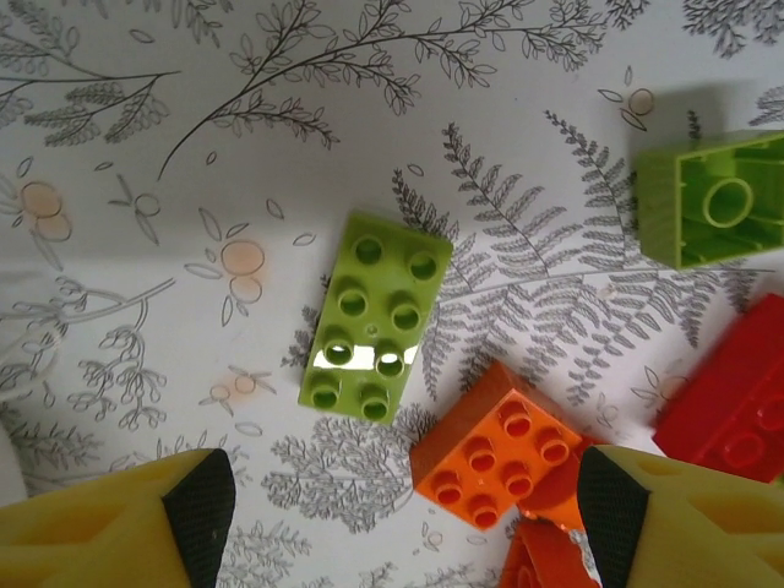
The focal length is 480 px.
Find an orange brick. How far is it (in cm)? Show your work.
Location: (483, 459)
Endpoints: (449, 412), (532, 491)
Apparent size = sqrt((532 - 449)**2 + (491 - 412)**2) = 115 px
Actual size ~ 3.6 cm
Depth = focal length * actual size / apparent size = 480 * 3.6 / 115 = 15.0 cm
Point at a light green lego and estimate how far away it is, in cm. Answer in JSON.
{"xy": [708, 195], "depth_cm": 12.5}
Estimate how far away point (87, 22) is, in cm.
12.2
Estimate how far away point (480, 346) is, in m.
0.159
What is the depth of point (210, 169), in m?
0.135
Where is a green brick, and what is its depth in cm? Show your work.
Location: (390, 268)
Endpoints: (324, 306), (421, 337)
Apparent size = sqrt((421 - 324)**2 + (337 - 306)**2) = 102 px
Actual size ~ 3.1 cm
Depth = focal length * actual size / apparent size = 480 * 3.1 / 102 = 14.6 cm
